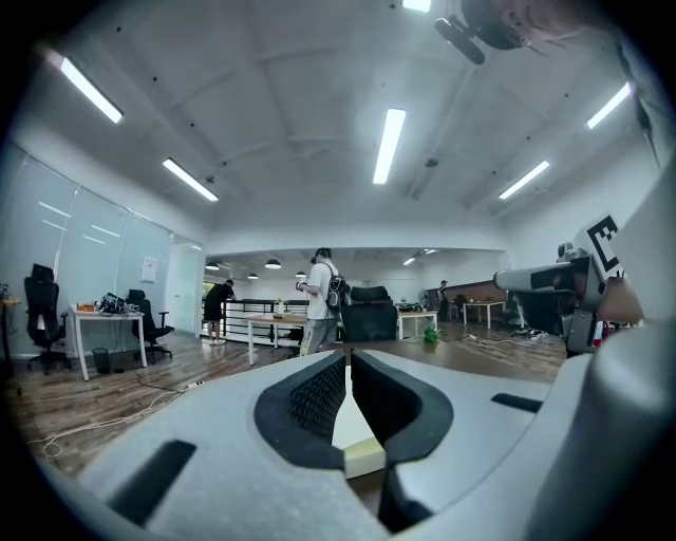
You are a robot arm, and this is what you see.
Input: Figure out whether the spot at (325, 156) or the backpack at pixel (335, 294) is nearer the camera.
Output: Should be the backpack at pixel (335, 294).
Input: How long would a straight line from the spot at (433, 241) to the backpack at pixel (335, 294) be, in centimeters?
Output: Straight line: 286.1 centimeters.
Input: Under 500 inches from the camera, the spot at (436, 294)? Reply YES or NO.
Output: YES
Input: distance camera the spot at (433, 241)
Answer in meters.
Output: Estimated at 3.332 meters.
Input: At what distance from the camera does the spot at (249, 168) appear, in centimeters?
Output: Close to 272.5 centimeters.
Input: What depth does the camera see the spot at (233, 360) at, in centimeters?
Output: 219.0 centimeters, roughly.
